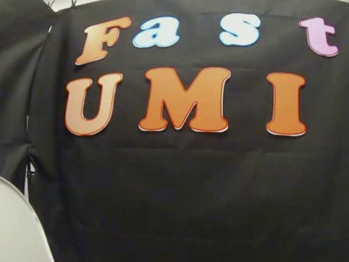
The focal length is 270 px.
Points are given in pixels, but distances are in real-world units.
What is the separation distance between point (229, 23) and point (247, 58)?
278 mm

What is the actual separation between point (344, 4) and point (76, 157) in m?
1.76

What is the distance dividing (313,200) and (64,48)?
1.68 meters

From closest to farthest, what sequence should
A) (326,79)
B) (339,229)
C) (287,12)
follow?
1. (339,229)
2. (326,79)
3. (287,12)

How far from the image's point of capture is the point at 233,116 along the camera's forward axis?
113.0cm

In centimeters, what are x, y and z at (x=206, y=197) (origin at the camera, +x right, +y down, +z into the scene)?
(13.0, 32.2, 109.7)

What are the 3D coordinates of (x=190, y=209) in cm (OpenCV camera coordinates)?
(5.8, 38.4, 110.3)

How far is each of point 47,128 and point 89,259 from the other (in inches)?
32.34

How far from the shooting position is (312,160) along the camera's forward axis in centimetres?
100.8

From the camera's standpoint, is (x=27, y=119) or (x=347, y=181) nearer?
(x=347, y=181)

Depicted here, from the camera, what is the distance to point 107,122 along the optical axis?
4.184 ft

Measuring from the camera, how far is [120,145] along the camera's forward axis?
123.7 centimetres

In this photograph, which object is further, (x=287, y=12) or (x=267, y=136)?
(x=287, y=12)

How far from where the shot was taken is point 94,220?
1.23 meters

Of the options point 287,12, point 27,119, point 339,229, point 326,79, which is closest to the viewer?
point 339,229

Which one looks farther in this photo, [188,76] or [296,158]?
[188,76]

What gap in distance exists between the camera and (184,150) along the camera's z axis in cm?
115.0

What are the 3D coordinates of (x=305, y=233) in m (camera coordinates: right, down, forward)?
(0.547, 0.494, 0.954)

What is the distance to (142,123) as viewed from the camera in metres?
1.22

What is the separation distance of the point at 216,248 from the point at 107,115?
2.865ft

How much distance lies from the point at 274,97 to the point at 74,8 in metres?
1.56

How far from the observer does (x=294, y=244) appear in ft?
3.14

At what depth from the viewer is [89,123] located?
1.31 meters
